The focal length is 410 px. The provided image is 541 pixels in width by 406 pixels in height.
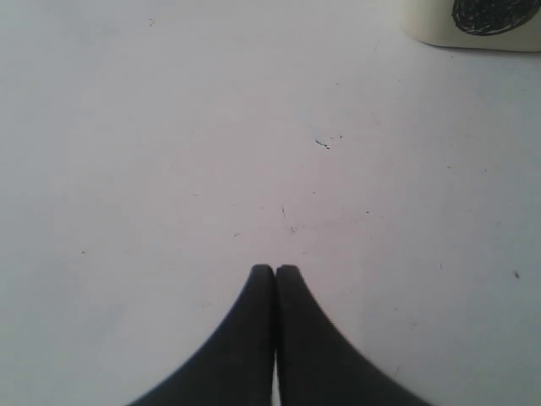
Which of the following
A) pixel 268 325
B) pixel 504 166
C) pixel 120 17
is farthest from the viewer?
pixel 120 17

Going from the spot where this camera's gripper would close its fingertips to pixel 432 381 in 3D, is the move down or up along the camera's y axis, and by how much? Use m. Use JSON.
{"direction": "down", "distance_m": 0.062}

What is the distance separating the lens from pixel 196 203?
0.917 ft

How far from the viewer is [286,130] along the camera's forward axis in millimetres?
325

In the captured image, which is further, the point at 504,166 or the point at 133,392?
the point at 504,166

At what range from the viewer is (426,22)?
1.237ft

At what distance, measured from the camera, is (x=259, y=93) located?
0.359 meters

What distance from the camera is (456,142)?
0.309 meters

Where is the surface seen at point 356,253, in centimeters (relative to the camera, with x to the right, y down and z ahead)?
(5.2, 4.1, 24.9)

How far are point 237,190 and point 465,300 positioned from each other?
0.498 feet

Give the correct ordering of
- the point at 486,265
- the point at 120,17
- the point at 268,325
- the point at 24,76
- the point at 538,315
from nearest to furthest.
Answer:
the point at 268,325 < the point at 538,315 < the point at 486,265 < the point at 24,76 < the point at 120,17

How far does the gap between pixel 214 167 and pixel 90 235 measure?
0.093 meters

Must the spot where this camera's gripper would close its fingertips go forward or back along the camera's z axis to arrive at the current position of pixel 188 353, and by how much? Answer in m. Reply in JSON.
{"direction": "forward", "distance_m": 0.093}

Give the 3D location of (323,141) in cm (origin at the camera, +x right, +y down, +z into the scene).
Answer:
(4.1, -3.2, 31.5)

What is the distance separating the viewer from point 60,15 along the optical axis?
472 millimetres

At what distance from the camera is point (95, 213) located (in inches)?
10.91

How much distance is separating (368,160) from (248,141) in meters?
0.090

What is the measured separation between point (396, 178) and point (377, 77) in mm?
119

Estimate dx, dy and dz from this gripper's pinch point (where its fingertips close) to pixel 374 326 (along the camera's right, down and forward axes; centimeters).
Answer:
(5.4, 4.3, 9.9)

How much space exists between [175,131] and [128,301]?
144mm

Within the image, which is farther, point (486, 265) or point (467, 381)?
point (486, 265)

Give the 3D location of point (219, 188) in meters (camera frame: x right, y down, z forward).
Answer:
(-0.034, 0.003, 0.287)

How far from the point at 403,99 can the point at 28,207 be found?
29.3cm

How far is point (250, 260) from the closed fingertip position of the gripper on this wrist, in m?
0.130

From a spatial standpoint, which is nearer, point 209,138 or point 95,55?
point 209,138

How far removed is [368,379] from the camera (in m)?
0.066

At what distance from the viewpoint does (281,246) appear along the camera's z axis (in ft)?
0.832
